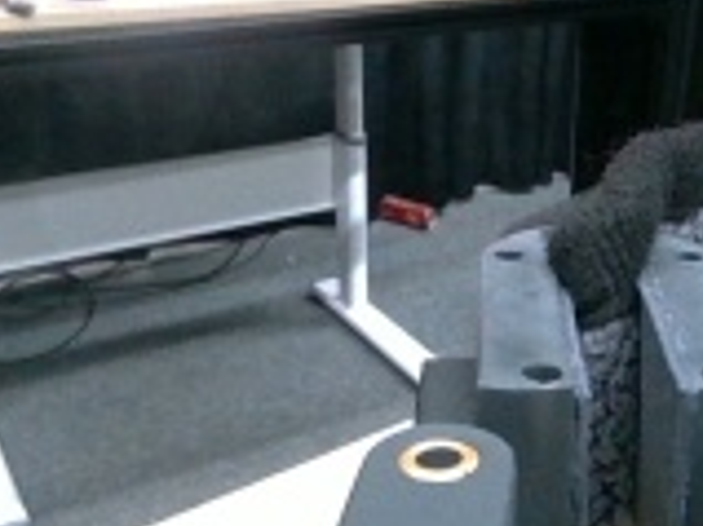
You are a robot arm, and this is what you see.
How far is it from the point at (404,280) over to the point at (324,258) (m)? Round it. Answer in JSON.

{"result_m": 0.2}

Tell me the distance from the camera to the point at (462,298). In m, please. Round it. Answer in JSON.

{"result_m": 2.1}

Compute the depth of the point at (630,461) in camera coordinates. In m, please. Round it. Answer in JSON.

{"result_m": 0.1}

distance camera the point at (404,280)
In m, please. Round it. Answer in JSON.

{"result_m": 2.1}

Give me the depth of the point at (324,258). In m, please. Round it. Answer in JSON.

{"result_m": 2.2}

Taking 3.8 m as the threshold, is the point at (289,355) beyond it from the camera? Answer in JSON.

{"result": false}

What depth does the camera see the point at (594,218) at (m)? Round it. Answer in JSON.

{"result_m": 0.1}

